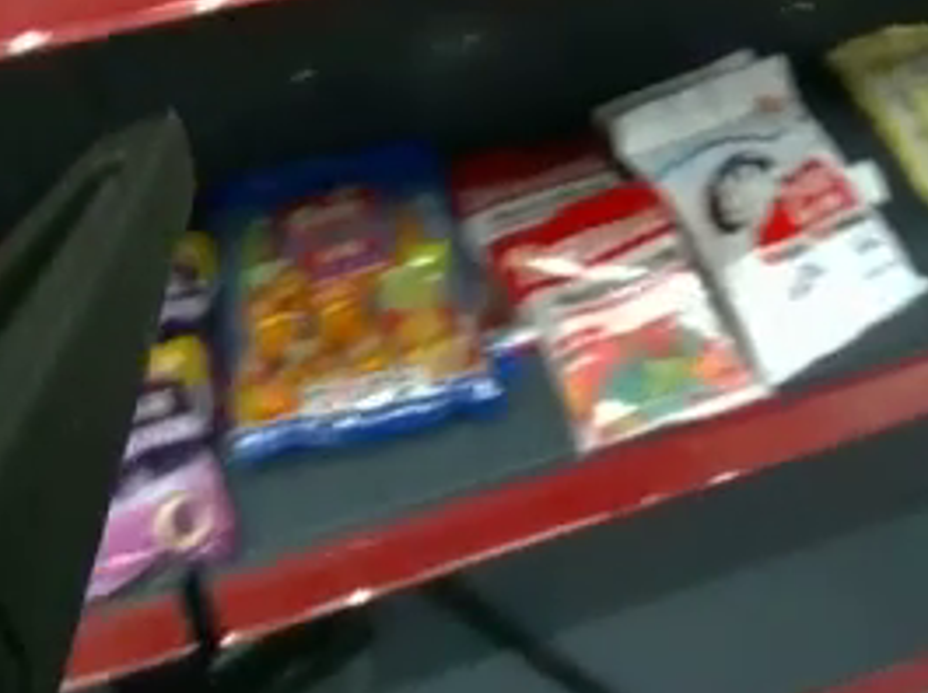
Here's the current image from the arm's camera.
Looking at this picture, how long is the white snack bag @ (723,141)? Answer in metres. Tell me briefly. Around 0.199 m, longest side.
